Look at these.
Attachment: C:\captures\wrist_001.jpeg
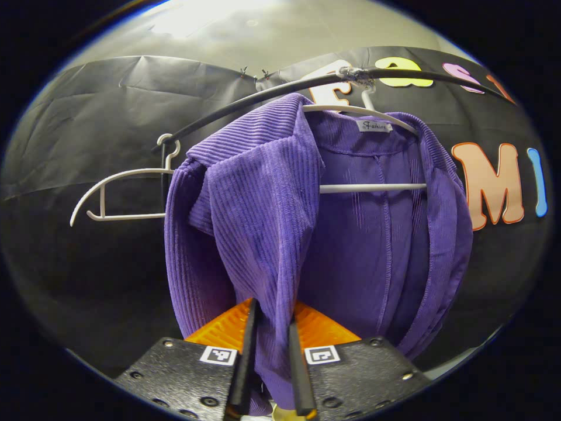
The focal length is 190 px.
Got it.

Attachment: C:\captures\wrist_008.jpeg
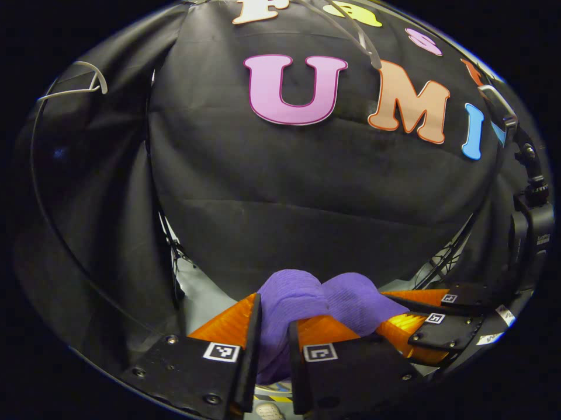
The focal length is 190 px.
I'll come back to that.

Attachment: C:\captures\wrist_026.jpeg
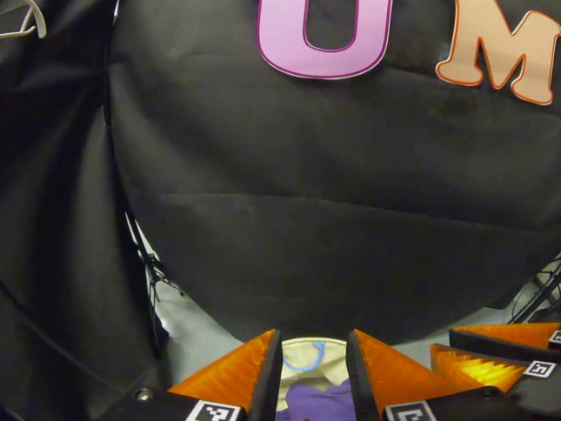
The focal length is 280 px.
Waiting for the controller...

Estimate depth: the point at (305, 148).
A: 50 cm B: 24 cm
A
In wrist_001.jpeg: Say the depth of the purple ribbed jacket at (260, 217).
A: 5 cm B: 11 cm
B
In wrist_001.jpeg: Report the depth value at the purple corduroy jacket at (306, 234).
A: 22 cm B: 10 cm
B
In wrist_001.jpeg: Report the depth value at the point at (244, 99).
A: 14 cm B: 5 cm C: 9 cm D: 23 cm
D
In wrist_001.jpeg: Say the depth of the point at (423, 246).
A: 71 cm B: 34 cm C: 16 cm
C
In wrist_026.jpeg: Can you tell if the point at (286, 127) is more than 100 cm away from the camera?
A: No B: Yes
A
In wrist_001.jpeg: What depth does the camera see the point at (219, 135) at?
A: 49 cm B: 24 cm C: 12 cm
C
